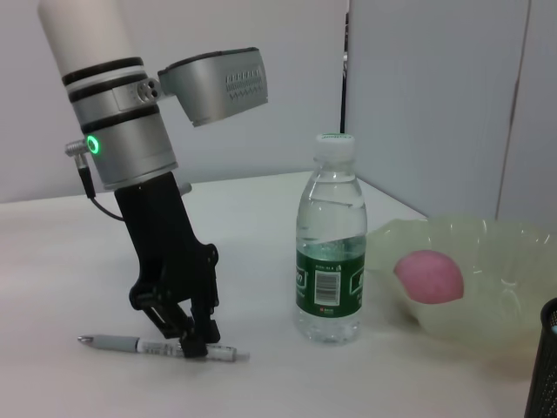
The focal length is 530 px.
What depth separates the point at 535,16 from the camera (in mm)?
533

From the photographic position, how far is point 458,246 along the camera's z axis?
585 mm

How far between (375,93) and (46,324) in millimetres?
589

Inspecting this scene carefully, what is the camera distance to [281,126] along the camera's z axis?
0.933 metres

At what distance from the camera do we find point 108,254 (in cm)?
63.6

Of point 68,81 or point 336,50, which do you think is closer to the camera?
point 68,81

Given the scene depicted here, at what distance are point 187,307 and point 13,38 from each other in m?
0.510

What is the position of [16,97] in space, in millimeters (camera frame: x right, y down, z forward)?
(-394, -165, 781)

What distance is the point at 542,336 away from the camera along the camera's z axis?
0.312m

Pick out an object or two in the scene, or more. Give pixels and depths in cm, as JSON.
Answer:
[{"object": "pen", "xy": [161, 347], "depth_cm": 44.8}, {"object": "plate", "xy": [496, 252], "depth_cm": 57.1}, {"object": "bottle", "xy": [331, 262], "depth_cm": 43.2}]

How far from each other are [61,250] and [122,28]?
376 millimetres

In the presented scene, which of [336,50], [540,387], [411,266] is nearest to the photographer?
[540,387]

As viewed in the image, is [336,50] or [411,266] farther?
[336,50]

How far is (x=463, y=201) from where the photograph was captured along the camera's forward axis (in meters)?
0.679

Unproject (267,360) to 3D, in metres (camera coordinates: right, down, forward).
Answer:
(-0.014, 0.126, 0.446)

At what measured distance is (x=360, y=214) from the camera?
43.1 cm

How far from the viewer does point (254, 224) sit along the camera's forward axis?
732 mm

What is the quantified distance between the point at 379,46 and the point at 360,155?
0.193 meters
